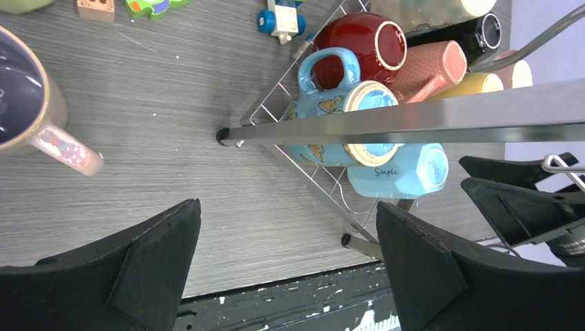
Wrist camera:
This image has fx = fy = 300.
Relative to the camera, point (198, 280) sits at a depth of 367 millimeters.
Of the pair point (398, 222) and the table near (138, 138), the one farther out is the table near (138, 138).
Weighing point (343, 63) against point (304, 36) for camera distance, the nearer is point (343, 63).
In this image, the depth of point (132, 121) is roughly 324 millimeters.
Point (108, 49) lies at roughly 310 millimeters from the camera.
